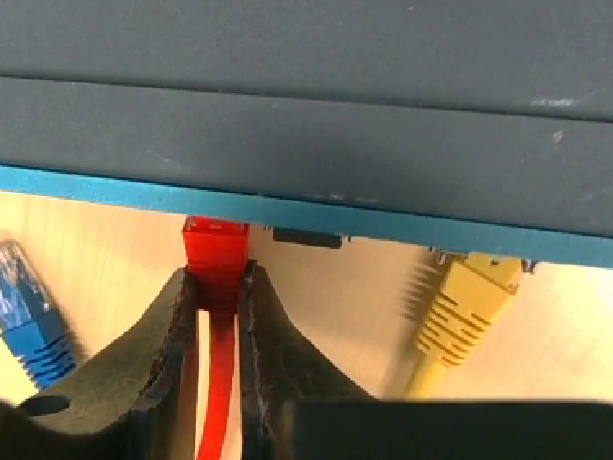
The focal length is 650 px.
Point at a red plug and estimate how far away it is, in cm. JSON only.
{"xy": [214, 243], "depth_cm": 13.1}
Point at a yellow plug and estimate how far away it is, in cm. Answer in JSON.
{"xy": [479, 284], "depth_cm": 12.4}
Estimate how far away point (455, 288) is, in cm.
12.7
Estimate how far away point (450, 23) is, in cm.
7.7
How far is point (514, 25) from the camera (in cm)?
7.5
